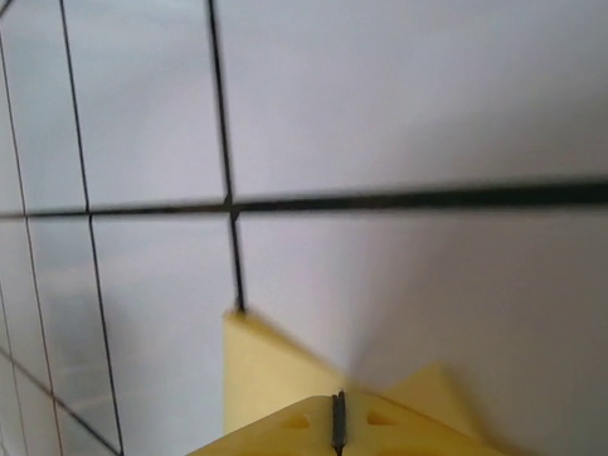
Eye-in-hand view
<question>How far does the camera sit from point (x=33, y=289)?
[A] 16 inches
[B] 11 inches</question>
<answer>B</answer>
<question>Find the distance between point (x=139, y=3) and the camera.
[A] 2 inches
[B] 6 inches
[C] 3 inches</question>
<answer>B</answer>
<question>Is point (x=130, y=18) out past 2 inches from the camera?
[A] Yes
[B] No</question>
<answer>A</answer>
<question>What's the range from the camera to point (x=301, y=35)?
[A] 7 inches
[B] 4 inches
[C] 2 inches</question>
<answer>B</answer>
<question>Does point (x=538, y=383) fall at a range of less than 1.2 inches from the camera?
[A] Yes
[B] No</question>
<answer>B</answer>
